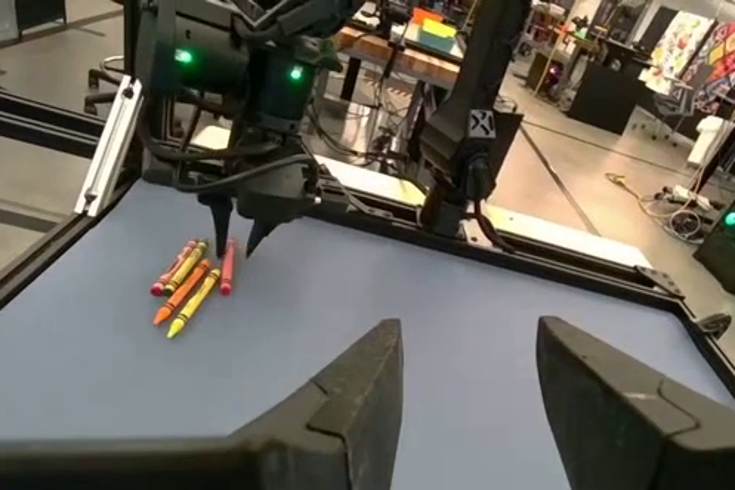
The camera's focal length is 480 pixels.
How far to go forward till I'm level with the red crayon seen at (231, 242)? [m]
I'd say 0.366 m.
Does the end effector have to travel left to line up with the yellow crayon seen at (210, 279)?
yes
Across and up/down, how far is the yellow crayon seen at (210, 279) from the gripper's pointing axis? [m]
Go 0.198 m left and 0.110 m down.
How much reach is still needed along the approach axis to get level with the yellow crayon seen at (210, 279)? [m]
Around 0.302 m forward.
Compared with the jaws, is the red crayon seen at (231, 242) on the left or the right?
It's left for the red crayon seen at (231, 242).
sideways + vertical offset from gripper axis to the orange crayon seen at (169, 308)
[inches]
Move 8.4 in left and 4.5 in down.
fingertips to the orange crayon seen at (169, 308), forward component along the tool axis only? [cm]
Something like 25.2 cm.
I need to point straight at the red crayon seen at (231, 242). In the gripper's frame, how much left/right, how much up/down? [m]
You'd move 0.201 m left and 0.096 m down.
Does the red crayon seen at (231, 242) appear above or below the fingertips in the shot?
The red crayon seen at (231, 242) appears above the fingertips in the shot.
